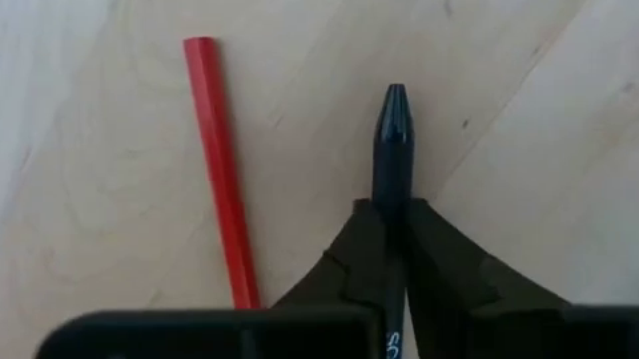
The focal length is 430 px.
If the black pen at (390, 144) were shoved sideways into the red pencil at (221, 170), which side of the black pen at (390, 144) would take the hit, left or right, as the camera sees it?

left

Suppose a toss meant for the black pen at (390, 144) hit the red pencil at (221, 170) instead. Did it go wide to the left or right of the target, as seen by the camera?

left

